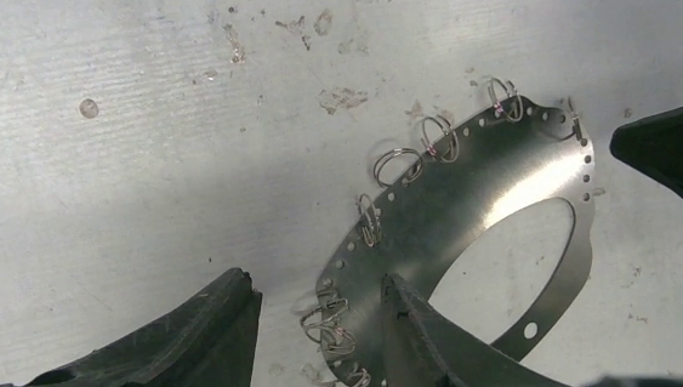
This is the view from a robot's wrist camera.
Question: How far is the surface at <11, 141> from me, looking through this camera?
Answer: The camera is 191mm from the surface at <11, 141>.

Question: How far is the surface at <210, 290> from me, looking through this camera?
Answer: The camera is 121mm from the surface at <210, 290>.

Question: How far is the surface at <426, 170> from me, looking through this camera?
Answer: The camera is 245mm from the surface at <426, 170>.

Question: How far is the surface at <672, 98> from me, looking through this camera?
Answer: The camera is 289mm from the surface at <672, 98>.

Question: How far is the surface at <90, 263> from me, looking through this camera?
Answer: The camera is 202mm from the surface at <90, 263>.

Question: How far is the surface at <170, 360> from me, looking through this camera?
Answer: The camera is 81mm from the surface at <170, 360>.

